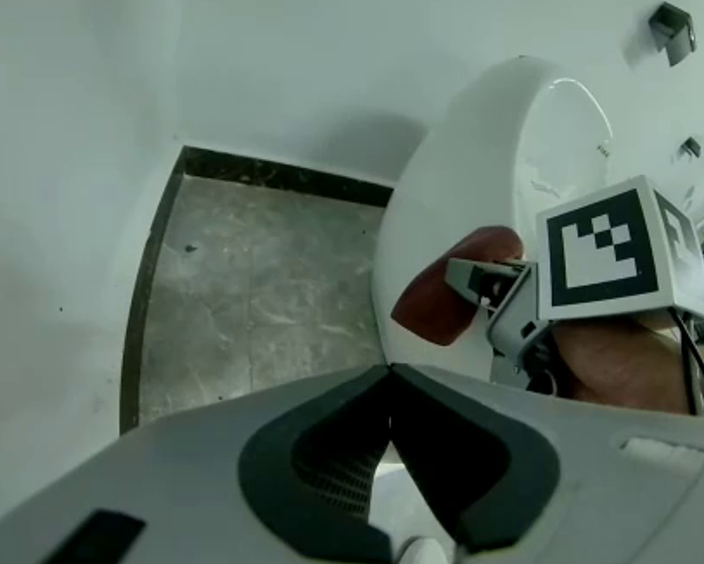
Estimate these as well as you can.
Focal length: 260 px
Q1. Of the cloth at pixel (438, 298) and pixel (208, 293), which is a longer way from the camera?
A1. pixel (208, 293)

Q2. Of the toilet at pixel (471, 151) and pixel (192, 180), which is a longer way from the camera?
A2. pixel (192, 180)

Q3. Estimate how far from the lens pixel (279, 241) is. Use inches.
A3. about 25.3 inches

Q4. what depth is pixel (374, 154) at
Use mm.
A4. about 657 millimetres

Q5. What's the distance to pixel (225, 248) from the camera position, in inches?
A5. about 22.8 inches

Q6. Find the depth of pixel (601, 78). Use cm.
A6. about 42.3 centimetres

